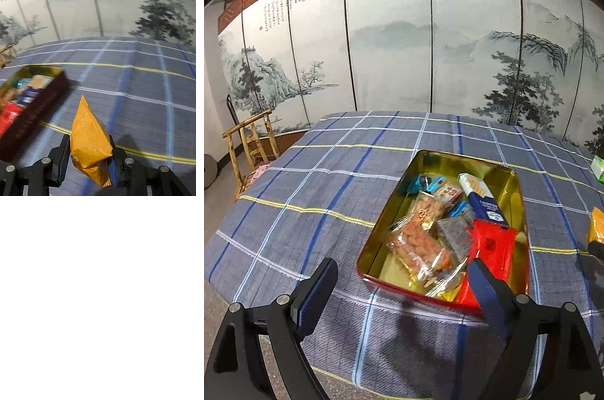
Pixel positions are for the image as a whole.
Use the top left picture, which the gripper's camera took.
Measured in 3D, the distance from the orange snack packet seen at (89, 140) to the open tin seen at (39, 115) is 16.7 centimeters.
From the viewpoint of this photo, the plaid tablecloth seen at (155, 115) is 19.5 centimeters away.
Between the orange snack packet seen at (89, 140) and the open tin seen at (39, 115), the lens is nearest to the orange snack packet.
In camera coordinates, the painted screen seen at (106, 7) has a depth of 81.0 centimeters.
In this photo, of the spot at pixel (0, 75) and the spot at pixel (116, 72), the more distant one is the spot at pixel (0, 75).
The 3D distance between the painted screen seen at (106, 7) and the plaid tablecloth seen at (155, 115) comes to 100.9 centimeters.
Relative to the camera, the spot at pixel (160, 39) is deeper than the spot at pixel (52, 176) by 78.3 centimeters.
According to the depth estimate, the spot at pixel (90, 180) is 13.3 centimeters from the camera.
